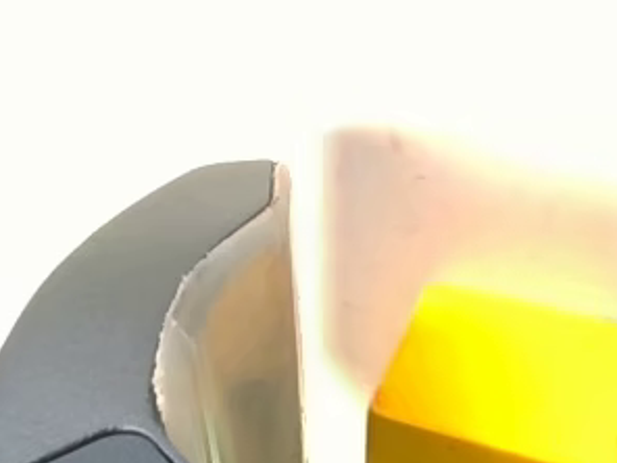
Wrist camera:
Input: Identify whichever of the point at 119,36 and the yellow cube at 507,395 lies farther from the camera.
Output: The point at 119,36
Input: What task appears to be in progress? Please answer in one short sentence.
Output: The gripper appears to be positioned beside a block, possibly to pick it up or having just released it.
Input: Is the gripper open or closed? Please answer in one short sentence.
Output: This cannot be determined with certainty, as only one finger of the gripper is clearly visible.
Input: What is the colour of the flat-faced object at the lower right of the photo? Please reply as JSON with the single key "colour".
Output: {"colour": "yellow"}
